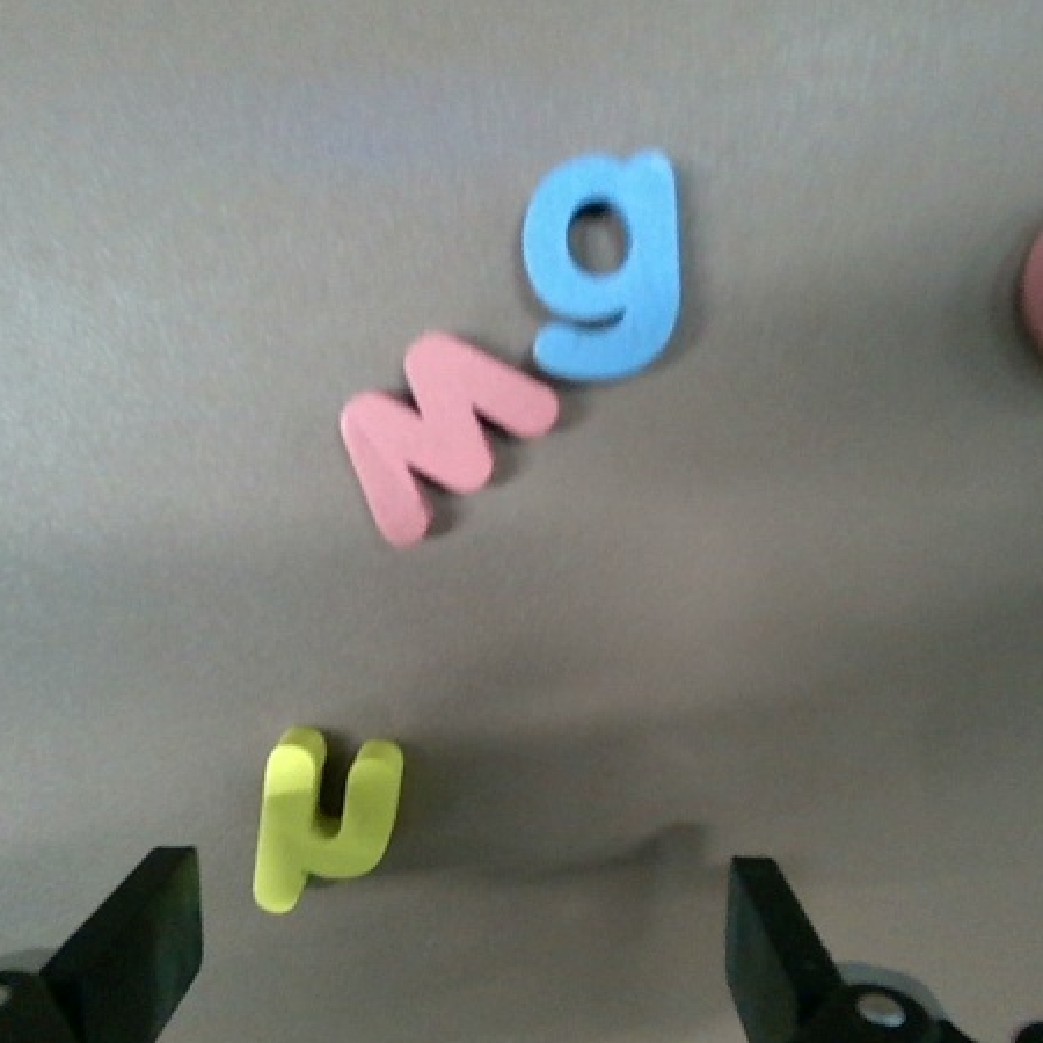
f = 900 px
I'm about to grab the blue foam g-like letter at pixel (620,311). How wide is it? Answer in cm. A rough figure will do.
Around 2 centimeters.

Give the depth of the blue foam g-like letter at pixel (620,311) relative to the camera. Answer in cm. A rough figure will do.
Around 14 centimeters.

How long does the blue foam g-like letter at pixel (620,311) measure from end to end? Answer in cm. A rough figure will do.
Around 3 centimeters.

